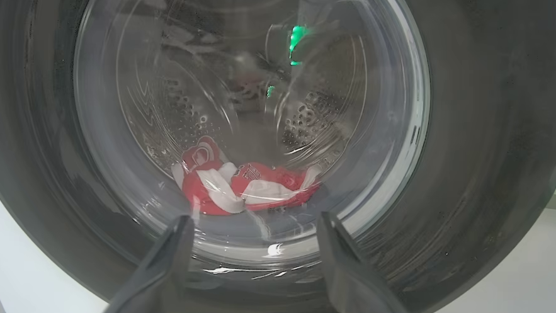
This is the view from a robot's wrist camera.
[request] Give the depth of the point at (63,97) relative to the camera. Use mm. Roughly is fine. Don't use digits.
[reply] two hundred sixty-eight millimetres
[request] What's the depth of the point at (356,142) in this frame in mm? Roughly is fine. Don't use digits.
[reply] three hundred fifty-five millimetres
[request] Does the point at (467,160) appear deeper in the image than the point at (41,28)?
[reply] yes
[request] Determine the distance from the point at (119,85) to the point at (439,41). Use mm. Roughly is fine. Don't use digits.
[reply] two hundred ninety-eight millimetres
